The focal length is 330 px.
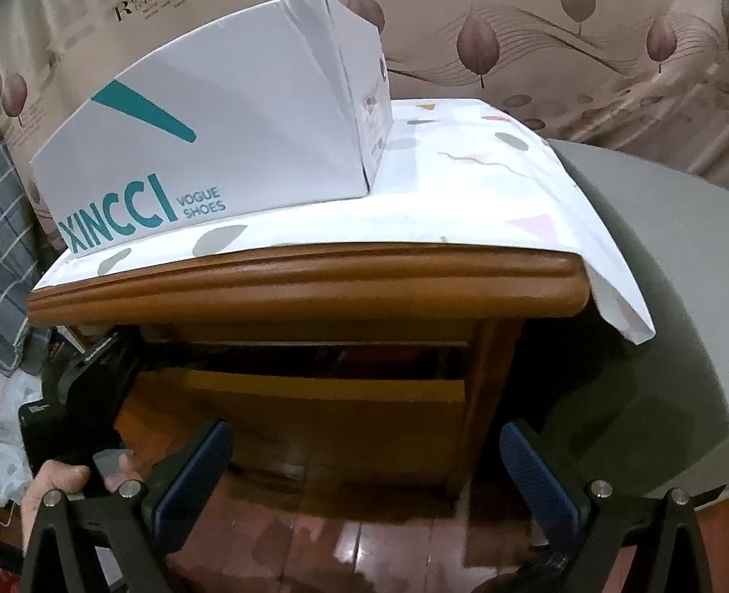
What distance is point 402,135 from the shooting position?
265 mm

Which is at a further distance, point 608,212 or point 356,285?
point 608,212

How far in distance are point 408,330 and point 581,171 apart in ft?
0.824

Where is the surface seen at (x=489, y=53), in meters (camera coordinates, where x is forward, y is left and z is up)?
(0.332, -0.168, 0.338)

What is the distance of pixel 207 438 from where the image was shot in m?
0.088

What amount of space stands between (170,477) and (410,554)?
0.492 metres

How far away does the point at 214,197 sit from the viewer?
172mm

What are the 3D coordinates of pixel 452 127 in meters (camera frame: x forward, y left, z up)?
(0.270, -0.082, 0.160)

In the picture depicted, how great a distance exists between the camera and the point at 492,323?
0.172 metres

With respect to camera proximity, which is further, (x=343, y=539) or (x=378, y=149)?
(x=343, y=539)

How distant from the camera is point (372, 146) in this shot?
18.3 cm

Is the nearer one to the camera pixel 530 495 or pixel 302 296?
pixel 530 495

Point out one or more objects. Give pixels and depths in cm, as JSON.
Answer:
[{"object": "nightstand", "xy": [308, 285], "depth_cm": 13.5}]

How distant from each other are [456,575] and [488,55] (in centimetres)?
75.8

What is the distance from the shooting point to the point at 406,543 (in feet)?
1.319

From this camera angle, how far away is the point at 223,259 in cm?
14.3

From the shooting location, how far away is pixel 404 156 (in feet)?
0.702

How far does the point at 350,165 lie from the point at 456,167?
70 millimetres
